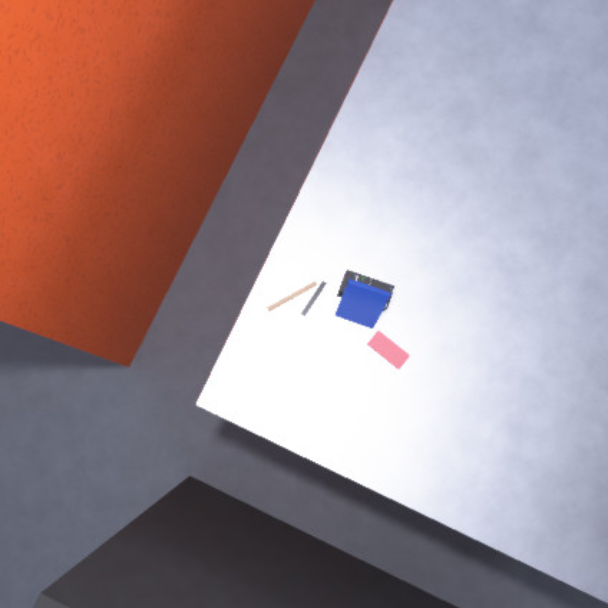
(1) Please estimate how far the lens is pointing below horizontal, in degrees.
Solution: about 79 degrees
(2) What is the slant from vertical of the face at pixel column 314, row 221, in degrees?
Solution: about 90 degrees
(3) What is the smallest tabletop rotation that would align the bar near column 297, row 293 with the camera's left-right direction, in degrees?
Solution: about 30 degrees
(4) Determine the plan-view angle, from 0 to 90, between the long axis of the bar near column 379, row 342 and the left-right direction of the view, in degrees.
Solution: about 39 degrees
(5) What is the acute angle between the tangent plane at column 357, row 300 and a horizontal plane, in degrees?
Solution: about 58 degrees
